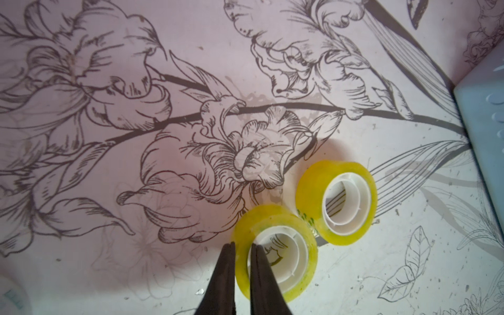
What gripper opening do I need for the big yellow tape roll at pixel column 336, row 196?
0.050 m, roughly.

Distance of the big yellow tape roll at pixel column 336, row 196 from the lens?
The depth is 0.124 m.

